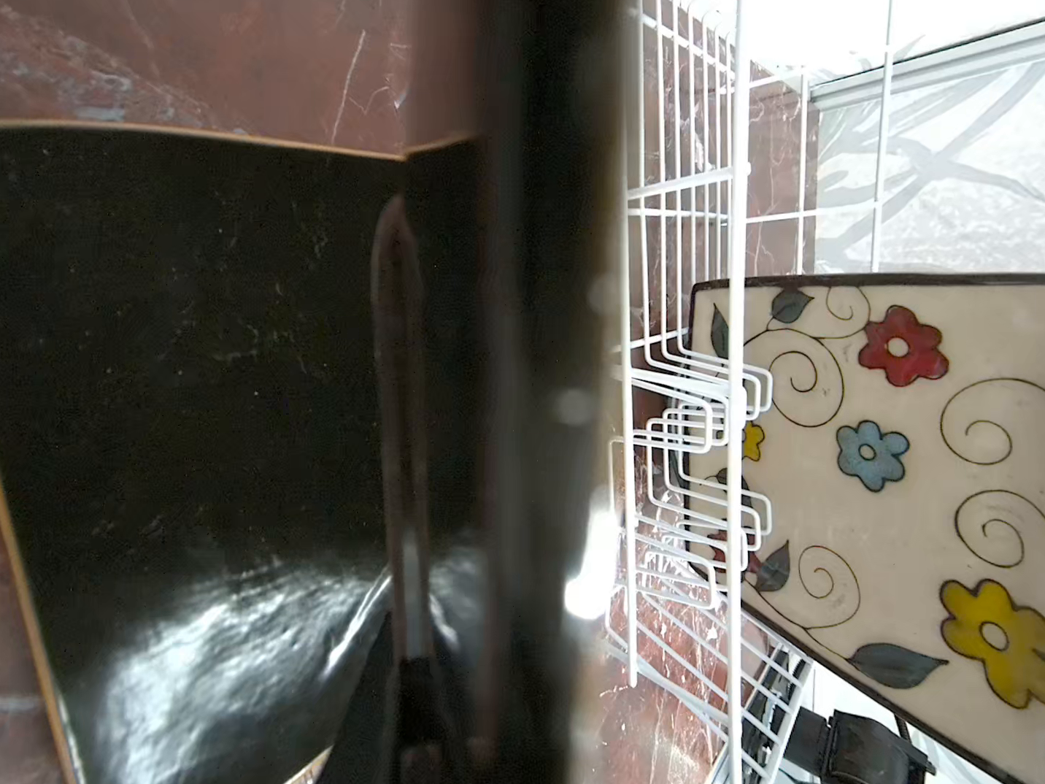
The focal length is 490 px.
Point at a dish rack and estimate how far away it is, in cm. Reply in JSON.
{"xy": [668, 501], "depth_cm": 41.2}
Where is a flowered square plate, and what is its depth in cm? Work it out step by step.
Location: (946, 450)
Edge pixels: (918, 724), (922, 276)
Span in pixels = sqrt((922 - 918)**2 + (724 - 276)**2) = 448 px
Actual span ~ 21.4 cm
Distance = focal length * actual span / span in pixels = 490 * 21.4 / 448 = 23.4 cm
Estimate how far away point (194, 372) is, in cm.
15.5
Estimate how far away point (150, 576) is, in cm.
14.8
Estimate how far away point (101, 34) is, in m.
0.14
